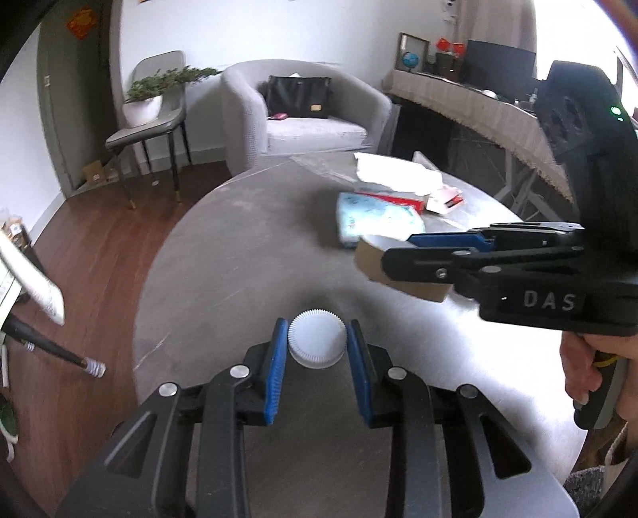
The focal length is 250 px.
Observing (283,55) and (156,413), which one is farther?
(283,55)

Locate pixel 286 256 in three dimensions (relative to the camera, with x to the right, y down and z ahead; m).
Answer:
(-0.023, -0.006, 0.185)

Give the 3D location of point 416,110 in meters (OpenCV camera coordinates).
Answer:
(0.605, -0.935, 1.189)

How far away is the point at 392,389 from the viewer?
73mm

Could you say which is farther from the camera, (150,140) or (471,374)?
(150,140)

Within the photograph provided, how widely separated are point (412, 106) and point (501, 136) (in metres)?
0.728

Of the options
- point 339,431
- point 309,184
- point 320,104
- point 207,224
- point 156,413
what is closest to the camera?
point 156,413

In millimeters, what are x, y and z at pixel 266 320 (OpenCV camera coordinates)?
(-31, 35, 146)

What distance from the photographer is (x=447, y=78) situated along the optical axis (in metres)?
1.068

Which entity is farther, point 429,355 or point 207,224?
point 207,224

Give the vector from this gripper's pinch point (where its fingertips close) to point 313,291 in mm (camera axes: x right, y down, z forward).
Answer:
(-2, -17, 35)

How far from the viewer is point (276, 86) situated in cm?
95.6

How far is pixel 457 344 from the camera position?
142mm

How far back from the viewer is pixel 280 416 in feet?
0.353

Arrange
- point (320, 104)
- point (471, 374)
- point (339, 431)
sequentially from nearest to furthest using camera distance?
1. point (339, 431)
2. point (471, 374)
3. point (320, 104)

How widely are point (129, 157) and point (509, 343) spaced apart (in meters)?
1.974

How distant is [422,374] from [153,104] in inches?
54.87

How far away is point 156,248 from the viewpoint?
87.1 cm

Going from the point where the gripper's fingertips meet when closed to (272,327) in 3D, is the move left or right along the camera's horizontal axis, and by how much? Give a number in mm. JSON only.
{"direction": "left", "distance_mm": 26}

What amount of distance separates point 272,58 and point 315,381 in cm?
155.7

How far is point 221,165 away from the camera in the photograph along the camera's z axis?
137.9cm

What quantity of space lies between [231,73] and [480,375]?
3.928 ft

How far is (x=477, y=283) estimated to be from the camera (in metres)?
0.074

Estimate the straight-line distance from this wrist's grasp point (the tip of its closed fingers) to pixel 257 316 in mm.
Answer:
40

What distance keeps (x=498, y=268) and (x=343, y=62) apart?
1618mm

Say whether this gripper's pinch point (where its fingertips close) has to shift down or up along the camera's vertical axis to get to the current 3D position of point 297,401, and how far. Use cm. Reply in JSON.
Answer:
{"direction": "down", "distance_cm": 3.7}

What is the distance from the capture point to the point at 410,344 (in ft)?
0.465
